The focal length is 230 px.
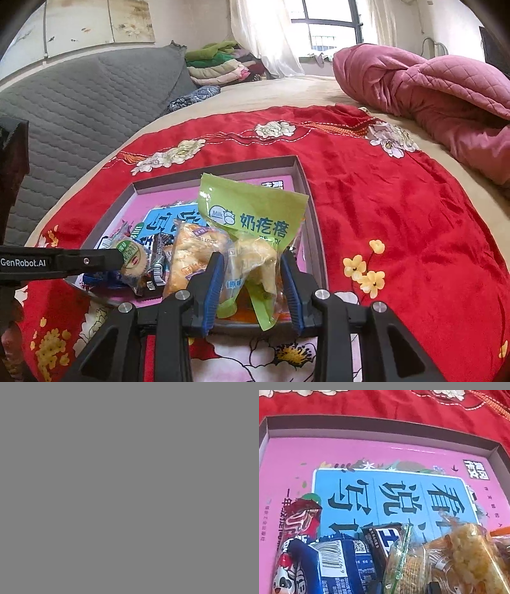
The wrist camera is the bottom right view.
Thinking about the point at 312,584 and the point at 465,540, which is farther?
the point at 465,540

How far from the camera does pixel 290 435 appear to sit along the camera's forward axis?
233 mm

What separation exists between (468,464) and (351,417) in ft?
0.51

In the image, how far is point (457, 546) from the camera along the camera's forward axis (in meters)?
0.16

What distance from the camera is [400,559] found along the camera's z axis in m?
0.13

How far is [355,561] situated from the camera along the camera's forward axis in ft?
0.47

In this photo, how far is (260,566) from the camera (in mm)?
148

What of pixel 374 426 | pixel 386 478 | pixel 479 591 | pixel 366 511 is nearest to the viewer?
pixel 479 591

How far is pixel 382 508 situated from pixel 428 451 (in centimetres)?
10.9

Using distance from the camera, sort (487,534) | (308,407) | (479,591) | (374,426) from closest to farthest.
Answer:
(479,591)
(487,534)
(374,426)
(308,407)

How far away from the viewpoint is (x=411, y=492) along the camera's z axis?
0.23 m

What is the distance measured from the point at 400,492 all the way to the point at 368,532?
67 mm

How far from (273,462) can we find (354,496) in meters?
0.09

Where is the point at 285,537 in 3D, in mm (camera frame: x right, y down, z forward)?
(-69, 29, 144)

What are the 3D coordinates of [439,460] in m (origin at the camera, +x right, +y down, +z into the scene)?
(0.065, -0.039, 0.267)

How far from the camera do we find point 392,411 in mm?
298

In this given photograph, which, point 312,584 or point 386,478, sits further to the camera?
point 386,478

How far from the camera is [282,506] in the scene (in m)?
0.18

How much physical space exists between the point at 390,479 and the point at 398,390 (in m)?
0.18

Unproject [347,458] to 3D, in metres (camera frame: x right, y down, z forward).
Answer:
(-0.039, -0.036, 0.235)

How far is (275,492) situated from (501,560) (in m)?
0.20

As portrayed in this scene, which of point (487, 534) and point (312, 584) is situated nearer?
point (312, 584)

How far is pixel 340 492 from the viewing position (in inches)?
8.12
